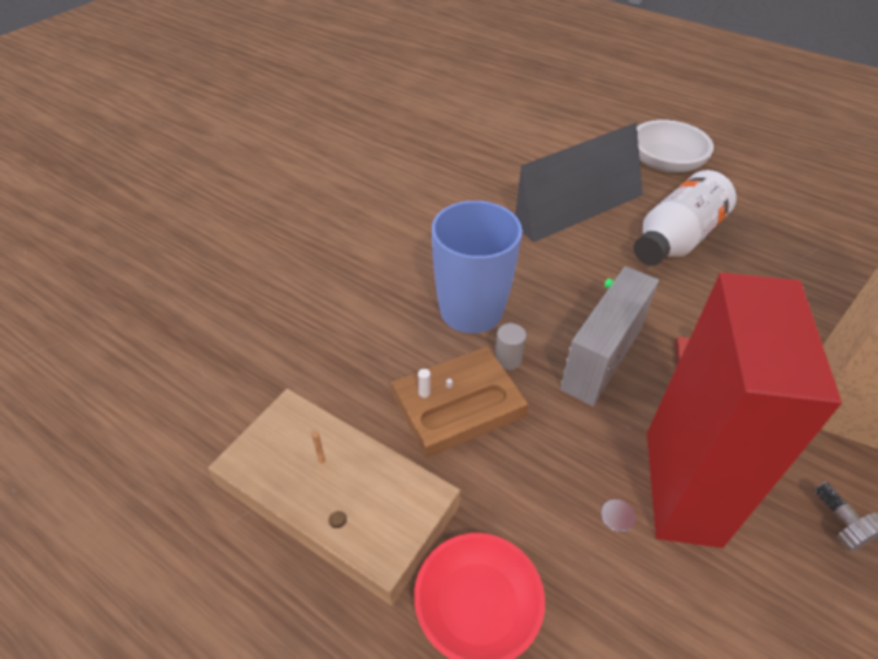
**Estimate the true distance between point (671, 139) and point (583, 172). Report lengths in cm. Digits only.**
18

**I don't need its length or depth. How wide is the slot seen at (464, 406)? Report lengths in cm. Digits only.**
2

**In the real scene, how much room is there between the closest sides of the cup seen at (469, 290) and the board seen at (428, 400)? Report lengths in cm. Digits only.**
3

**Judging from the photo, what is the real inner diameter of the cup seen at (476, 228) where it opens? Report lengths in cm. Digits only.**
7

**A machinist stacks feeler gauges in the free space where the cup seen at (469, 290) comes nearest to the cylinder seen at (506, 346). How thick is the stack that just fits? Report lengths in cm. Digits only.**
2

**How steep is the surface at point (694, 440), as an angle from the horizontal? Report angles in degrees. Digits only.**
90

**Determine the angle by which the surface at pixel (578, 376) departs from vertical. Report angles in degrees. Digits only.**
0

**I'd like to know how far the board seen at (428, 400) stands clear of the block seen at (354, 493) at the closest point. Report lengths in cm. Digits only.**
2

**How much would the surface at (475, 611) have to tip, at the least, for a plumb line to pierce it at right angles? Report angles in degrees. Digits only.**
0

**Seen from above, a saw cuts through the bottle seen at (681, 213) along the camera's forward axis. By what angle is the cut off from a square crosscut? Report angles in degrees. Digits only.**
47

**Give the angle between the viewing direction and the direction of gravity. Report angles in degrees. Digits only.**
42

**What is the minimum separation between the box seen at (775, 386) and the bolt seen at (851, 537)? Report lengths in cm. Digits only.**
6

